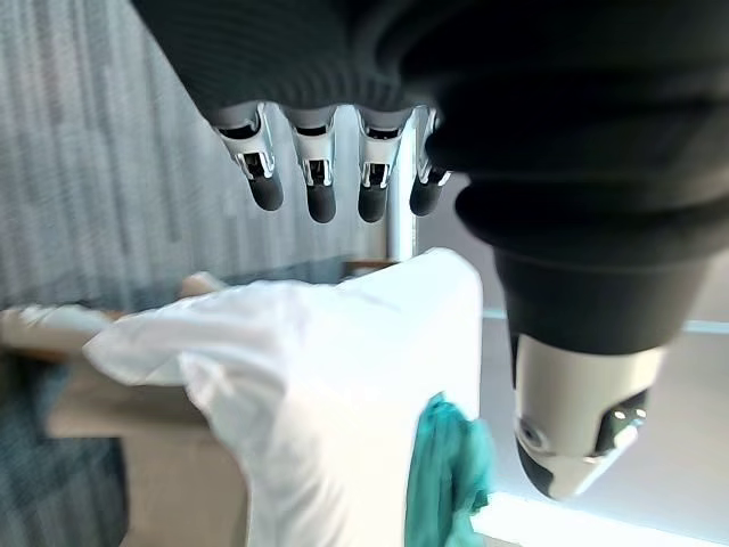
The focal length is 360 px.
the camera and the spot at pixel x=354, y=519 more than 0.61 m apart?
no
Along the viewing direction, how far away is the spot at pixel x=226, y=171? Round it.
0.83 m
What distance is the spot at pixel x=201, y=35 from the camera at? Round it.
0.06 m
Quick check: how far is the spot at pixel x=679, y=299 from the spot at pixel x=354, y=519? Round it.
0.33 m
Need depth of the spot at pixel x=19, y=94 from the camera. Round it.
0.47 m
Is it more than 0.3 m from the camera to the spot at pixel x=39, y=188?
yes
